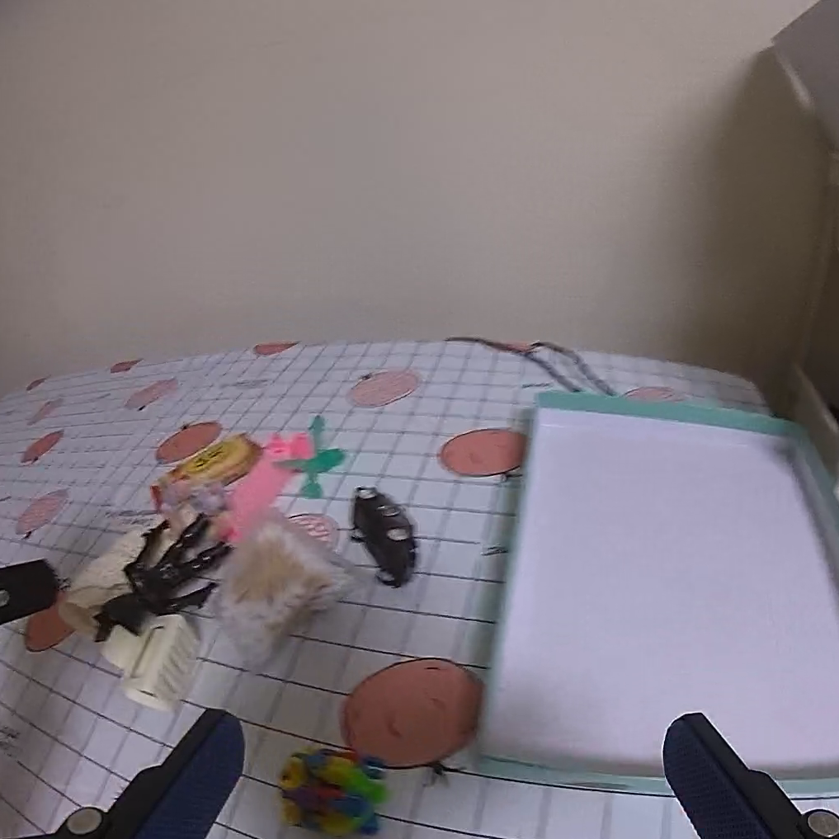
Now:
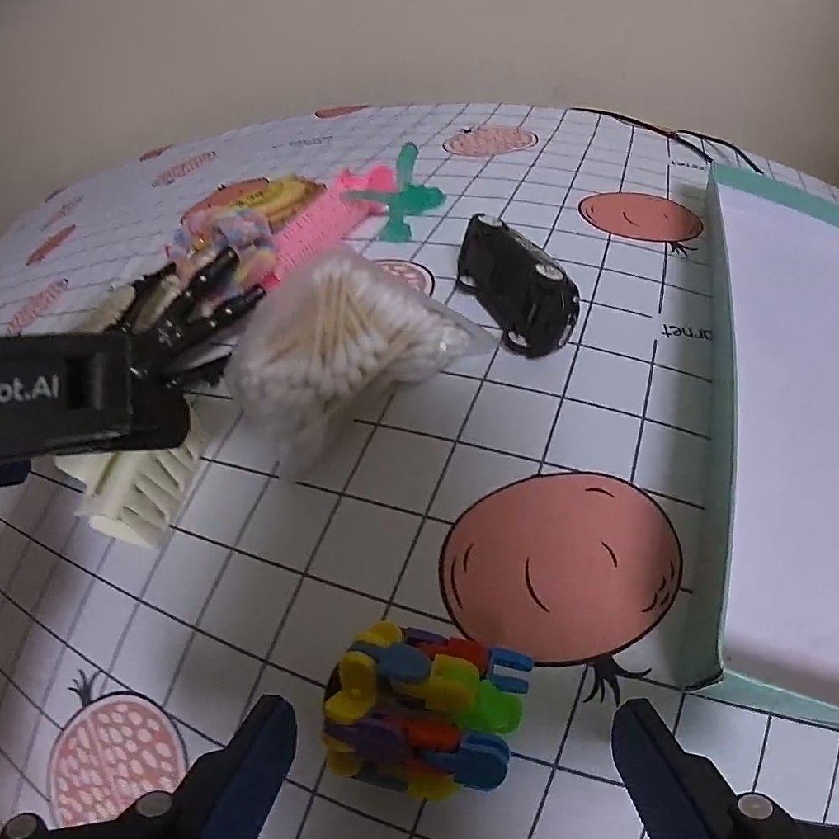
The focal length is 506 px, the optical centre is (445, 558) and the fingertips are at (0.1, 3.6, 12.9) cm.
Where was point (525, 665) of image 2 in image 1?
[385, 765]
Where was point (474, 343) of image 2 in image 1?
[359, 582]
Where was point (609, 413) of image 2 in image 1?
[443, 619]
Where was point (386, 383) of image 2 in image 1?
[307, 612]
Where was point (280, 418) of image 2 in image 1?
[246, 636]
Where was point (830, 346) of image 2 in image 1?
[616, 529]
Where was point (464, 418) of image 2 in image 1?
[355, 631]
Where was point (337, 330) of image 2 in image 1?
[275, 580]
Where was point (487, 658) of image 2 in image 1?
[361, 760]
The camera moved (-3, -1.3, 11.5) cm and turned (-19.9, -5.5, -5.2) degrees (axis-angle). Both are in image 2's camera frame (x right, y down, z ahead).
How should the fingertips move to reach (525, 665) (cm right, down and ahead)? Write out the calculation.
Same point in image 1: (385, 765)
Lens distortion: too large to triangulate
Depth by eye ≈ 11.4 cm
Right of the camera = (x − centre x) × depth ÷ focal length = (525 − 445) × 11.4 ÷ 506 = 1.8 cm
Down from the camera = (y − centre y) × depth ÷ focal length = (665 − 558) × 11.4 ÷ 506 = 2.4 cm
Offset = (right, down, depth) − fingertips = (1.8, 2.4, 11.4) − (0.1, 3.6, 12.9) = (1.7, -1.2, -1.5) cm
Is that point where the fingertips would close? maybe
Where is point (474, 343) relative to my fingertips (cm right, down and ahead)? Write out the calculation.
Same point in image 1: (359, 582)
Lens distortion: small
Corrected for the turn = (359, 582) rotated by (19.9, 5.5, 5.2) degrees = (412, 396)
Disparity in x = 412 − 474 = -62 px
Pixels from centre = 412 − 445 = -33 px
Depth = (focal length × move right − pixels from centre × move ahead) ÷ disparity = (506 × (-3) − (-33) × 11.5) ÷ (-62) = (-1518 − (-379.5)) ÷ (-62) = -1138.5 ÷ (-62) = 18.4 cm
Right of the camera ≈ 1.1 cm
Down from the camera ≈ -8.4 cm
Offset = (right, down, depth) − fingertips = (1.1, -8.4, 18.4) − (0.1, 3.6, 12.9) = (1.0, -12.0, 5.5) cm
Is that point where the fingertips would close? no
